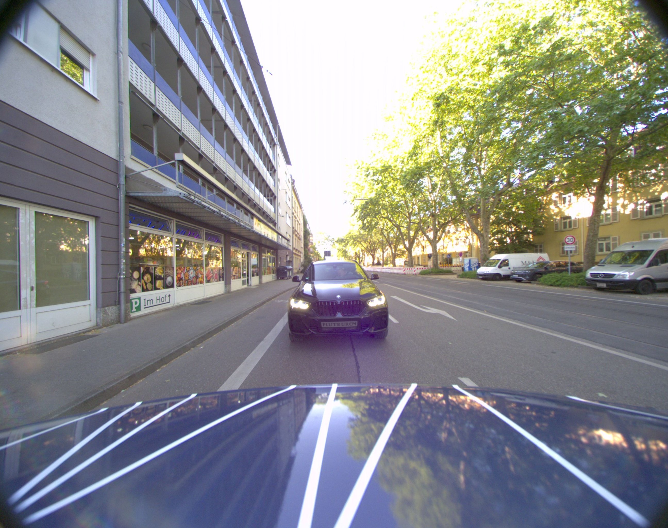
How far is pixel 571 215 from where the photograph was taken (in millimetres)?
26614

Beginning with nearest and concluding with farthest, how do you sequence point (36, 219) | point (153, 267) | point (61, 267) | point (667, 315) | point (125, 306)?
point (36, 219), point (61, 267), point (125, 306), point (667, 315), point (153, 267)

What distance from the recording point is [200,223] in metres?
8.86

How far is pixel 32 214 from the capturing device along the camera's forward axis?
13.4 ft

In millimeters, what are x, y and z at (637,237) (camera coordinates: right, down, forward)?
(27055, -2627, 21021)

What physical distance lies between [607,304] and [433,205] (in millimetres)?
23501

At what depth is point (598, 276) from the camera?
11.9m

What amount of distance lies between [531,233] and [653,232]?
9.29m

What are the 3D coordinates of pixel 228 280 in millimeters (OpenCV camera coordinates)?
(-5469, 693, 12052)

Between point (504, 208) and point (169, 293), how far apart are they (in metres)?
36.7

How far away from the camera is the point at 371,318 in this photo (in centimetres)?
429

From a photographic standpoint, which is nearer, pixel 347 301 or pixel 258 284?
pixel 347 301

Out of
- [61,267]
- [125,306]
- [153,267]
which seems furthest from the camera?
[153,267]

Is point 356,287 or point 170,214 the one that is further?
point 170,214

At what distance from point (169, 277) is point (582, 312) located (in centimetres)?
1320

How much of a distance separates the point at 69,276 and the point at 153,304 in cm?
242

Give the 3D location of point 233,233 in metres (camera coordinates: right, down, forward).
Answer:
(-5.16, -1.65, 11.87)

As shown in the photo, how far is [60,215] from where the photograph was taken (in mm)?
4414

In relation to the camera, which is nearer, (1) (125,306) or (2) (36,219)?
(2) (36,219)

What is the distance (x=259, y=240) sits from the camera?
1463 cm

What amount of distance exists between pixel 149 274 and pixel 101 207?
7.21 feet

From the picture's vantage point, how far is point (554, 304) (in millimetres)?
8944

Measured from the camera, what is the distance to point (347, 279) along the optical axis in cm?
640
